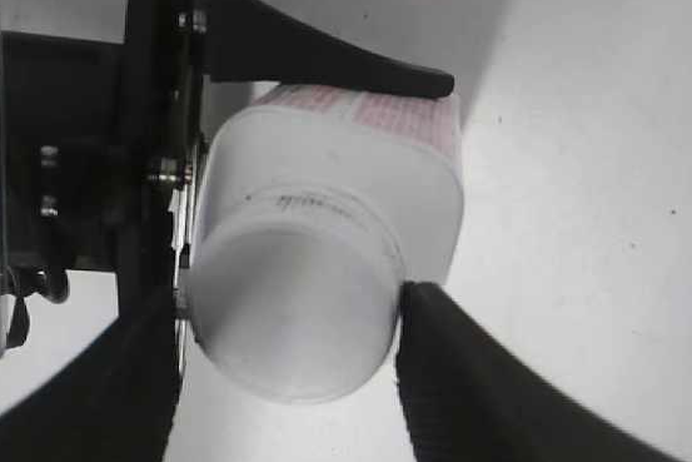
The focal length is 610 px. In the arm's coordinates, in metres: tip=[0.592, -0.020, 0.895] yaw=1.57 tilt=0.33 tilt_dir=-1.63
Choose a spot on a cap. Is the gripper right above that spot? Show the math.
Cap: pixel (292, 314)
Spot straight below the gripper: (288, 330)
Error right in the picture ≈ 0.003 m
Error up in the picture ≈ 0.009 m
Picture right, in the arm's axes = (cos(yaw), sin(yaw)) = (cos(1.57), sin(1.57)) = (0.001, 1.000)
Picture up, in the arm's axes = (-sin(yaw), cos(yaw)) = (-1.000, 0.001)
Move = error right * picture right + error up * picture up = 0.003 * (0.001, 1.000) + 0.009 * (-1.000, 0.001) = (-0.009, 0.003) m
New position = tip + move = (0.592, -0.020) + (-0.009, 0.003) = (0.583, -0.017) m
Distance to move = sqrt((-0.009)^2 + 0.003^2) = 0.009 m
Lined up (within 0.02 m)? 0.009 < 0.02, so yes
